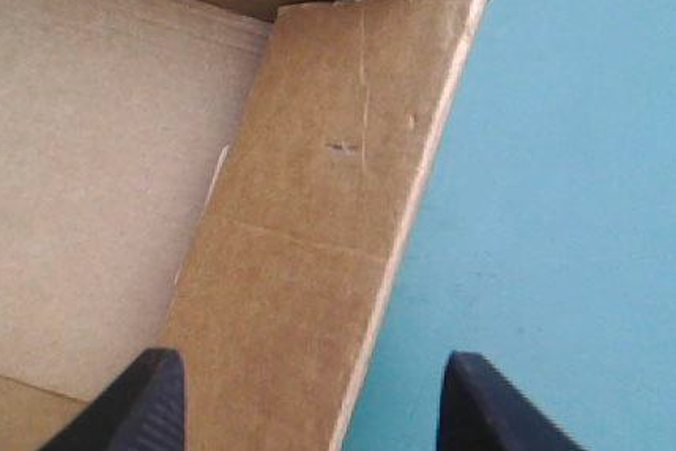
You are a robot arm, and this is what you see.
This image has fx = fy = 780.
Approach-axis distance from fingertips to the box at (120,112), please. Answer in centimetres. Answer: Still 21.7 cm.
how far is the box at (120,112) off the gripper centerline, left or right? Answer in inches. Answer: Looks like 3.1 in to the left.
